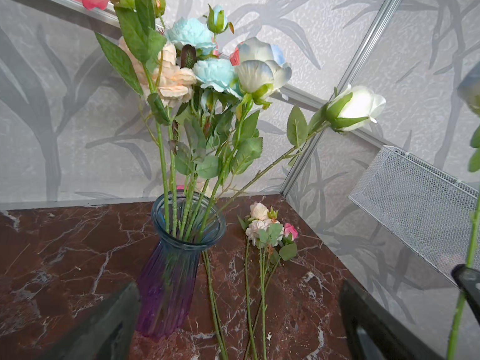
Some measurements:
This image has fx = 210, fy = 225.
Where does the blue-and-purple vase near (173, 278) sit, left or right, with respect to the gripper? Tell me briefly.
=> The answer is left.
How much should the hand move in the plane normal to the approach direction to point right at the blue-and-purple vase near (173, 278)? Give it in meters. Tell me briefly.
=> You'd move 0.089 m left and 0.168 m down.
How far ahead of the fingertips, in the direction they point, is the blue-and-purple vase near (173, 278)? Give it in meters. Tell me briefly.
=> 0.140 m from the fingertips.
